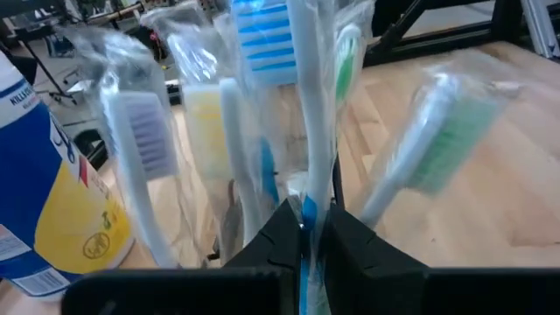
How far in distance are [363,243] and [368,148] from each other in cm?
30.6

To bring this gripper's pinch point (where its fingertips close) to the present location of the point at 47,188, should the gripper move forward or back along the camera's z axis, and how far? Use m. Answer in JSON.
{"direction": "forward", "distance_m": 0.112}

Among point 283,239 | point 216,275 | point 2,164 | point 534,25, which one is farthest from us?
point 534,25

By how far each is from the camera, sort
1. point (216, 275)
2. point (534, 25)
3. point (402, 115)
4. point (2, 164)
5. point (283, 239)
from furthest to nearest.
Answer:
point (534, 25), point (402, 115), point (2, 164), point (283, 239), point (216, 275)

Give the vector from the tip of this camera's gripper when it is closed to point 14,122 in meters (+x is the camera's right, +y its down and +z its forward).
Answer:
(-0.202, -0.047, 0.091)

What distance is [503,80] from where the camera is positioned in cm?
39.3

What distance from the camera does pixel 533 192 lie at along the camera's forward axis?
0.863 ft

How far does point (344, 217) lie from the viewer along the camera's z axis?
0.282 feet

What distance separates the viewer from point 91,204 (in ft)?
0.837

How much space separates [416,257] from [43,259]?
31.0 centimetres

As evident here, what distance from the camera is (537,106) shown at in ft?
1.193

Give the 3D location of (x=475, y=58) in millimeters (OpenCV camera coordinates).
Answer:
(315, -168, 458)

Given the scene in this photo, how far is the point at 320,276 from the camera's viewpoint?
0.304 ft

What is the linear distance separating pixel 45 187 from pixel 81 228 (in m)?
0.048

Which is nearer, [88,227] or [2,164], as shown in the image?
[2,164]

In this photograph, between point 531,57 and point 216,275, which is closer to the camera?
point 216,275

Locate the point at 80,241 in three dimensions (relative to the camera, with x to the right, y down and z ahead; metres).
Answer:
(-0.178, 0.071, 0.248)

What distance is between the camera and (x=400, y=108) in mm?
413

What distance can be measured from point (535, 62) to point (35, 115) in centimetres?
65.8

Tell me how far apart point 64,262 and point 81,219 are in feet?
0.129

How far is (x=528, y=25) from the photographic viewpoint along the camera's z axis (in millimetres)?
470

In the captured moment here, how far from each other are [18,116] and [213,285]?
0.253 m

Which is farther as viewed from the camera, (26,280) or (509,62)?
(509,62)

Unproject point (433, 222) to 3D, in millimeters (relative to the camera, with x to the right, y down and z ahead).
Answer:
(139, 57, 258)

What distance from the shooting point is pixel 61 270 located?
24.3 centimetres

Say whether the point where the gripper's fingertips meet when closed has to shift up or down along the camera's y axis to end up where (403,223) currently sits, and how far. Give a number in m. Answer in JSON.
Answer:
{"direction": "down", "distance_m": 0.040}

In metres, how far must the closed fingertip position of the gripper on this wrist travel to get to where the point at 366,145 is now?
0.275
